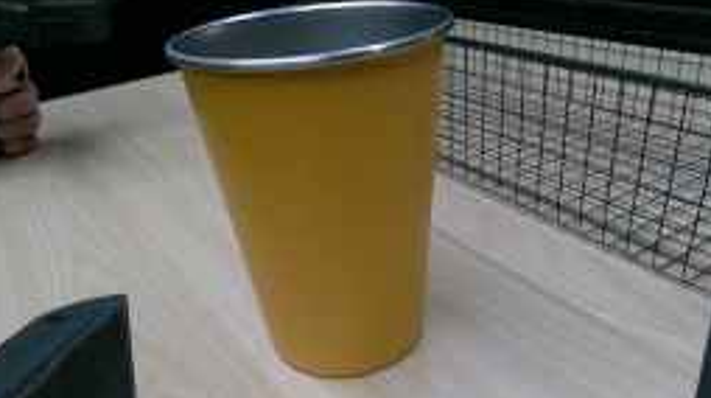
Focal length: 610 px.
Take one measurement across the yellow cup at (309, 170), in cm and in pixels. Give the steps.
Real size ≈ 13.1 cm
Endpoints: (309, 4), (309, 371)
Apparent size = 371 − 4 = 367 px
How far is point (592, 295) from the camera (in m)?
0.245
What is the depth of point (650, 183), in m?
0.321
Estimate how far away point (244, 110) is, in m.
0.159
